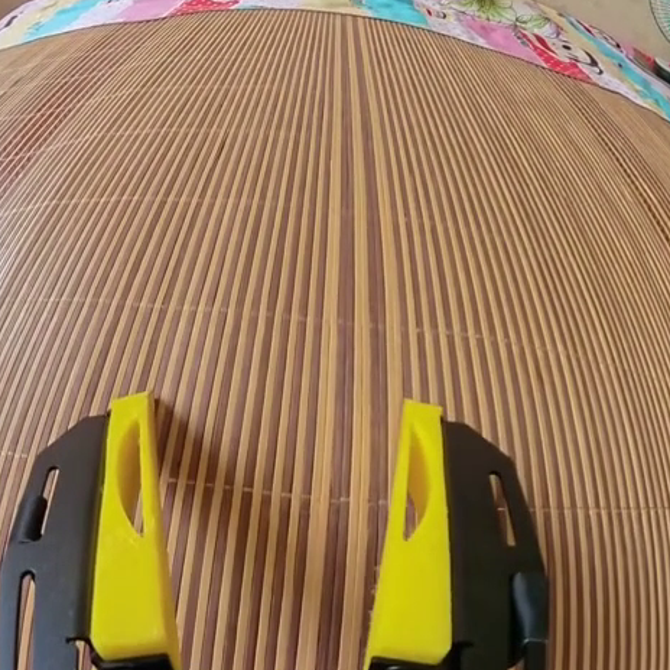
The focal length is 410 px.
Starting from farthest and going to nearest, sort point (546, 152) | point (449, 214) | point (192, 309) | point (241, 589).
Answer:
point (546, 152) → point (449, 214) → point (192, 309) → point (241, 589)

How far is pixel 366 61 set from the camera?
438 millimetres

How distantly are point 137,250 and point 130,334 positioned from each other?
6.3 centimetres

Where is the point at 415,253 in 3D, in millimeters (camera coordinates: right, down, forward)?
(50, -51, 250)

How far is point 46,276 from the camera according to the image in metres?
0.209

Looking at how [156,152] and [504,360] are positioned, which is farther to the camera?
[156,152]

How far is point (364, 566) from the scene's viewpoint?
14.4cm

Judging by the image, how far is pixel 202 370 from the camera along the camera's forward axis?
7.29 inches

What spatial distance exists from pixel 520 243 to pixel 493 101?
0.877 feet

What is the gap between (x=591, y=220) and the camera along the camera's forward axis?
0.323 m

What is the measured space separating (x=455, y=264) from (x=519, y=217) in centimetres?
9.3

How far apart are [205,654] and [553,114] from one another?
621 mm

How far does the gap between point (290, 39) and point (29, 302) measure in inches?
18.69

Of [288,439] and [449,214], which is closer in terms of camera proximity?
[288,439]

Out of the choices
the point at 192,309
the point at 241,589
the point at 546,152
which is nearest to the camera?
the point at 241,589

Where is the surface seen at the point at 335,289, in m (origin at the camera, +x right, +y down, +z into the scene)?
(0.001, -0.025, 0.225)

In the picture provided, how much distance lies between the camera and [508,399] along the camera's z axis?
20.1cm

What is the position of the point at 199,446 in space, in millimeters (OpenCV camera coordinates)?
(-58, 47, 163)

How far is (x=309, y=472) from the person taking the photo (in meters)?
0.165

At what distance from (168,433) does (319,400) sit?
70 mm

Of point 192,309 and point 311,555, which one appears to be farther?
point 192,309

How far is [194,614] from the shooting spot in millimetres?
123

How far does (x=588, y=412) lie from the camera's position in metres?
0.205
